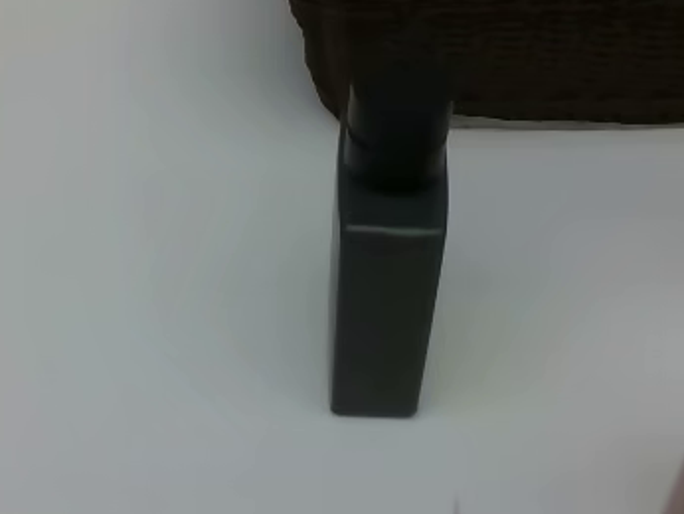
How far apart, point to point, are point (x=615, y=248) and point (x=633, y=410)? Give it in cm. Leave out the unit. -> 8.1
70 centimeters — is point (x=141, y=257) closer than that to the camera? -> yes
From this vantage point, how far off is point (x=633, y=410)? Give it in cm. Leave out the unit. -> 45.6
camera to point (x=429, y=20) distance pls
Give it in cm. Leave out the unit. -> 48.6
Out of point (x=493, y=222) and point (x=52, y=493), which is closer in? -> point (x=52, y=493)
